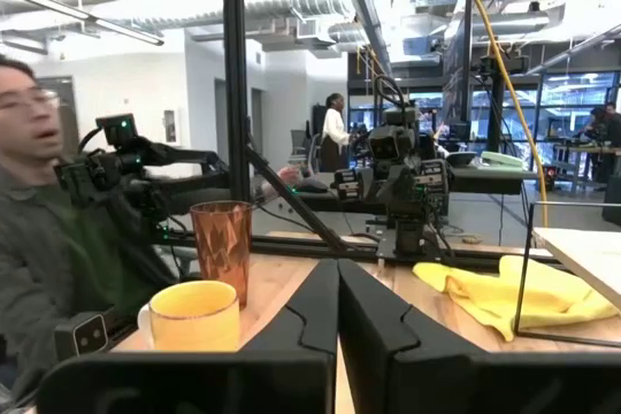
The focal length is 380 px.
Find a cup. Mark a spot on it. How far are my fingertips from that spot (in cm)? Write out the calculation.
Where the fingertips would meet: pixel (341, 273), depth ≈ 10.9 cm
Cup: pixel (222, 217), depth ≈ 52.1 cm
Ahead = object depth - fingertip depth = 52.1 - 10.9 = 41.2 cm
Right of the fingertips ≈ -12.6 cm
Down from the fingertips ≈ -0.7 cm
Total distance = √(ahead² + right² + down²) = √(41.2² + (-12.6)² + (-0.7)²) = 43.1 cm
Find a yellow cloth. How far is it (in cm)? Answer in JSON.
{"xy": [562, 303], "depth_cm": 52.5}
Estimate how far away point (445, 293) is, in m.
0.61
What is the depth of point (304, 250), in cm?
79.5
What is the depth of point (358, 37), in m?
5.04
